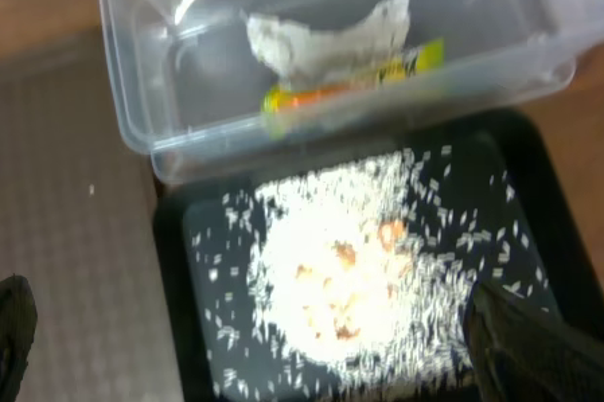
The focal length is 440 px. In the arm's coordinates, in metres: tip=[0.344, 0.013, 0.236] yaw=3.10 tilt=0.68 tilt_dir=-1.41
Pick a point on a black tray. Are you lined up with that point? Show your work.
Black tray: at (499, 132)
Spot straight below the gripper: (298, 280)
Offset right in the picture ≈ 0.150 m
Offset up in the picture ≈ 0.104 m
Picture right, in the arm's axes = (cos(yaw), sin(yaw)) = (cos(3.10), sin(3.10)) = (-0.999, 0.042)
Picture up, in the arm's axes = (-sin(yaw), cos(yaw)) = (-0.042, -0.999)
Move = offset right × picture right + offset up × picture up = 0.150 × (-0.999, 0.042) + 0.104 × (-0.042, -0.999) = (-0.154, -0.098) m
New position = tip + move = (0.344, 0.013) + (-0.154, -0.098) = (0.190, -0.085) m
Distance to move = √((-0.154)² + (-0.098)²) = 0.183 m
Lined up (within 0.02 m)? 0.183 ≥ 0.02, so no
